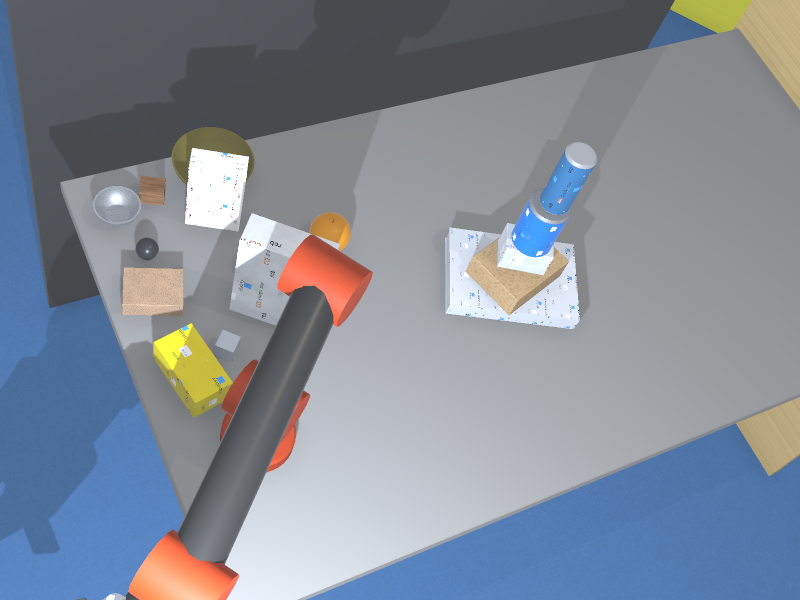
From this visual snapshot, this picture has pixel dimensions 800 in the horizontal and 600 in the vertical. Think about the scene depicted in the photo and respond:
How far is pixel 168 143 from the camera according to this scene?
7.565 feet

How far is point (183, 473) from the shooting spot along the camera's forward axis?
1678mm

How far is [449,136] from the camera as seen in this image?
2149mm

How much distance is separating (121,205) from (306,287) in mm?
603

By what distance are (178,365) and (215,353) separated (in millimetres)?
95

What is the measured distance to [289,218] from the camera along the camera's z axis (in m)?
1.97

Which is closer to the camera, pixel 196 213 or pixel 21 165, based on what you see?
pixel 196 213

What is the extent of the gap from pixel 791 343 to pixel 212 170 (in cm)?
114.6

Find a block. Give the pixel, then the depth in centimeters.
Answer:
[152,190], 188.5 centimeters

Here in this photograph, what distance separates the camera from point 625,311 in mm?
2019

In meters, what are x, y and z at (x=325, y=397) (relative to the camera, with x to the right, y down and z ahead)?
(-0.125, 0.164, 1.796)

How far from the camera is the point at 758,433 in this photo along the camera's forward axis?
2.84 m

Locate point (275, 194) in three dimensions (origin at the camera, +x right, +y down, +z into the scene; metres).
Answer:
(-0.232, -0.196, 1.987)

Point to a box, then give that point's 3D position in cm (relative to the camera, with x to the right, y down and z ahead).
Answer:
[215, 189], at (-31.5, -18.9, 182.2)

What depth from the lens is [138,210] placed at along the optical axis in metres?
1.87

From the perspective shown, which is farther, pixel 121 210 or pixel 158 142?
pixel 158 142

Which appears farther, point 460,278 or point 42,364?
point 42,364

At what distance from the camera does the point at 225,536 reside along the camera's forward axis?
1.31 m

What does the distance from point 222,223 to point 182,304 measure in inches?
7.56
